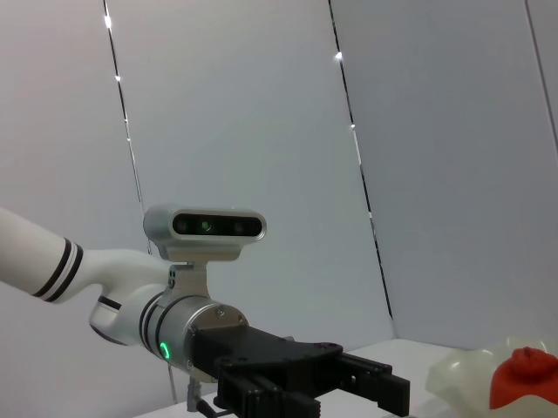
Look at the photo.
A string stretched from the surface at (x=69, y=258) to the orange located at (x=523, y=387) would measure 17 inches.
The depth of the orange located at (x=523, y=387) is 19 inches.
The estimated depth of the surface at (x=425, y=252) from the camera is 34 inches.
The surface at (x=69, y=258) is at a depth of 18 inches.
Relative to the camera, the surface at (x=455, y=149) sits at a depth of 30 inches.
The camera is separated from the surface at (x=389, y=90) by 34 inches.
